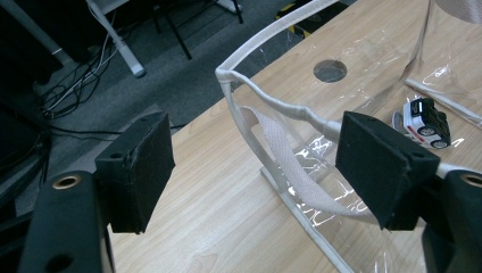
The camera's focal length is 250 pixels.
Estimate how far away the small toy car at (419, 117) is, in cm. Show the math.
Physical span ≈ 5.7 cm
Edges: (403, 108), (449, 135)
Span in the image = sqrt((449 - 403)^2 + (135 - 108)^2) = 53 px
Depth = focal length * physical span / span in the image = 250 * 5.7 / 53 = 26.9 cm
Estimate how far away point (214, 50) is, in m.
1.480
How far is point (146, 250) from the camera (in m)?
0.296
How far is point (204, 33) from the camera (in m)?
1.589
